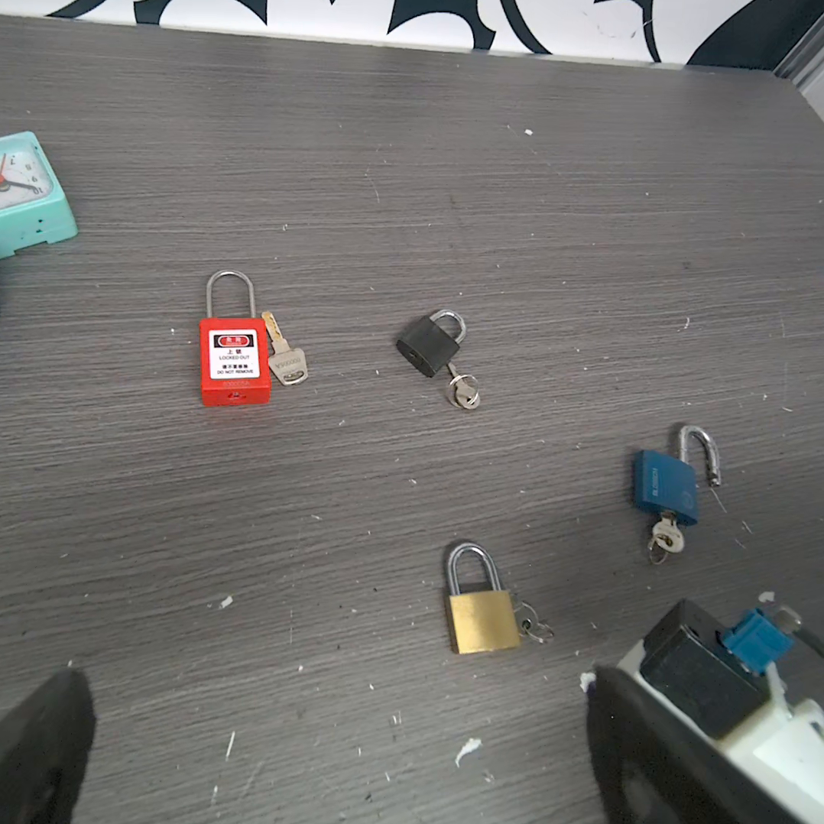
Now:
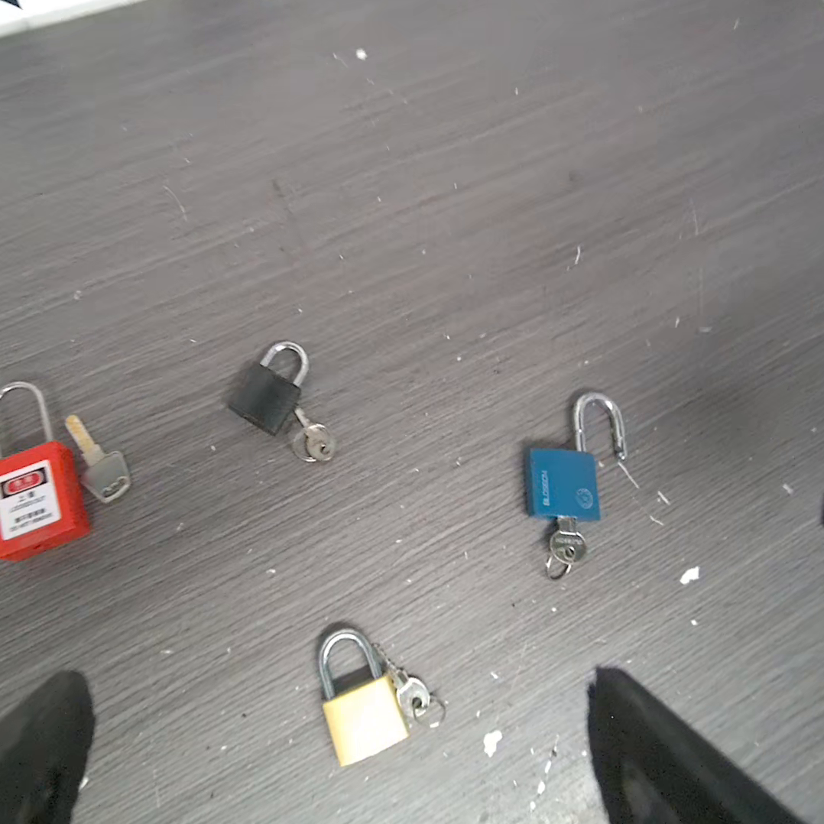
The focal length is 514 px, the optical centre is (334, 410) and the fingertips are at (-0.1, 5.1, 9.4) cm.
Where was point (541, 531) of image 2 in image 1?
[643, 521]
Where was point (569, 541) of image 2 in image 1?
[671, 532]
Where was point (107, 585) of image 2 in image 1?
[274, 449]
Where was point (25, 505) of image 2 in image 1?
[232, 358]
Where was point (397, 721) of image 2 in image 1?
[512, 628]
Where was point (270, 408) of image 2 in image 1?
[436, 354]
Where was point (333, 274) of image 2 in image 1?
[490, 276]
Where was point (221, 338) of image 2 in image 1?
[394, 293]
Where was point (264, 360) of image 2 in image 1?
[432, 317]
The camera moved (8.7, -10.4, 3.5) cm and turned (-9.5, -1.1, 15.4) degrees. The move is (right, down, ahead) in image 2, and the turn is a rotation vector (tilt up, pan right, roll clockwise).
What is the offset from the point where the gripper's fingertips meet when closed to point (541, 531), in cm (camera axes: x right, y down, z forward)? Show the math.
Match in image 1: (643, 521)
Lens distortion: small
With the camera's turn undone = (643, 521) rotated by (9.5, 1.1, -15.4) degrees = (661, 349)
Shift in y = 349 - 531 = -182 px
Pixels from centre = 349 - 410 = -61 px
Depth = (focal length * move down - pixels from centre * move ahead) / shift = (514 * (-10.4) - (-61) * 3.5) / (-182) = (-5345.6 - (-213.5)) / (-182) = -5132.1 / (-182) = 28.2 cm
Right of the camera ≈ 11.4 cm
Down from the camera ≈ 6.2 cm
Offset = (right, down, depth) - fingertips = (11.4, 6.2, 28.2) - (-0.1, 5.1, 9.4) = (11.5, 1.1, 18.8) cm
If I closed now, would that point be between the fingertips? no
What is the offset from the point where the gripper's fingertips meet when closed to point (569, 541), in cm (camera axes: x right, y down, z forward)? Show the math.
Match in image 1: (671, 532)
Lens distortion: small
With the camera's turn undone = (671, 532) rotated by (9.5, 1.1, -15.4) degrees = (691, 352)
Shift in y = 352 - 541 = -189 px
Pixels from centre = 352 - 410 = -58 px
Depth = (focal length * move down - pixels from centre * move ahead) / shift = (514 * (-10.4) - (-58) * 3.5) / (-189) = (-5345.6 - (-203)) / (-189) = -5142.6 / (-189) = 27.2 cm
Right of the camera ≈ 12.5 cm
Down from the camera ≈ 6.5 cm
Offset = (right, down, depth) - fingertips = (12.5, 6.5, 27.2) - (-0.1, 5.1, 9.4) = (12.6, 1.4, 17.8) cm
If I closed now, would that point be between the fingertips? no
